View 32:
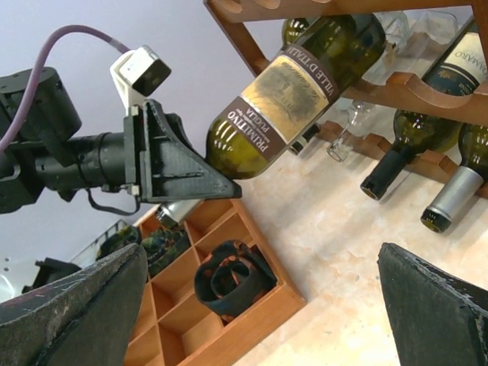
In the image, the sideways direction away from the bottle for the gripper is left.
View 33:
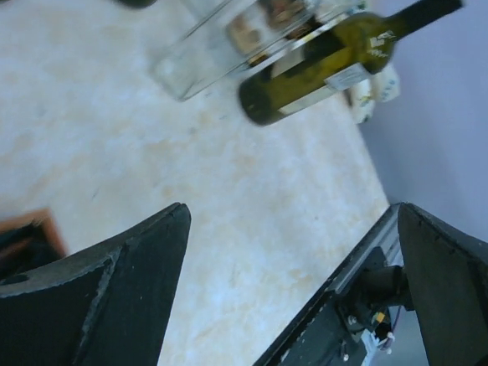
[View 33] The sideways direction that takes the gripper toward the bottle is right.
